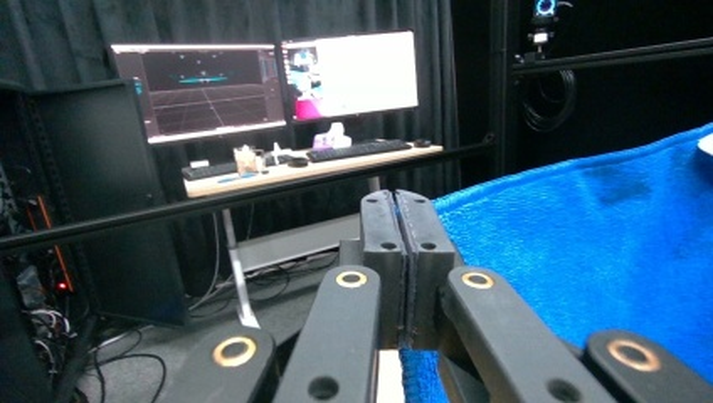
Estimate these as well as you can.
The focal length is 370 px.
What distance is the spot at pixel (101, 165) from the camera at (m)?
Maybe 1.398 m.

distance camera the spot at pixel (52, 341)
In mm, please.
Depth: 1330 mm.

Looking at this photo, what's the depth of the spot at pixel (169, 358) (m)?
About 1.503 m.

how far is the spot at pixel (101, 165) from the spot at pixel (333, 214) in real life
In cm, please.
About 121.3 cm, straight-line.

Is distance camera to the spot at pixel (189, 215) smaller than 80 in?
Yes

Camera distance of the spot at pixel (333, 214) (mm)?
The camera is 2235 mm from the spot at pixel (333, 214).

